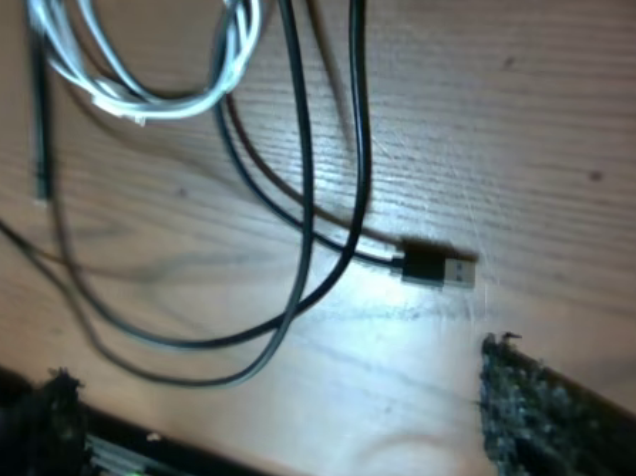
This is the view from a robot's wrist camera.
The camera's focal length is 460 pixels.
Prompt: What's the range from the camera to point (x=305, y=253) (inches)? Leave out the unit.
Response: 9.0

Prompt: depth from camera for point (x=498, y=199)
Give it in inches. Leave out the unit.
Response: 7.6

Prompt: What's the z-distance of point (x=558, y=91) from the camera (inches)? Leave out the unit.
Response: 6.6

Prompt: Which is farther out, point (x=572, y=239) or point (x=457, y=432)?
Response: point (x=457, y=432)

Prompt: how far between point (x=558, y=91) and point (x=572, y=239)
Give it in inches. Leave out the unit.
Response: 2.3

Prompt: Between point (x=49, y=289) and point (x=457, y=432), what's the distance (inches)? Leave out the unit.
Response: 11.0

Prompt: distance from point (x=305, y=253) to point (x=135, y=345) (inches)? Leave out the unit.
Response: 6.4

